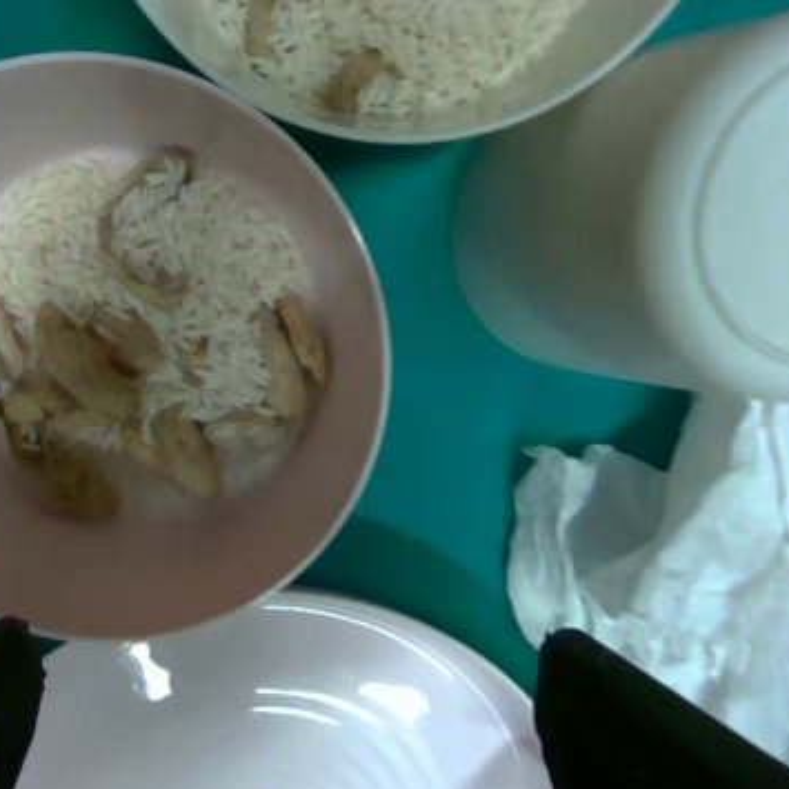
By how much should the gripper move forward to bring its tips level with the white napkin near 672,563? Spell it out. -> Forty-nine millimetres.
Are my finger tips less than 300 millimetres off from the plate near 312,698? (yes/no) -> Yes.
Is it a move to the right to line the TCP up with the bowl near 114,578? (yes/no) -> No.
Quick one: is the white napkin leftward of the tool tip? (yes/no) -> No.
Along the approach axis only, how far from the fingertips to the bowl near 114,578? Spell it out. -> Seventy millimetres.
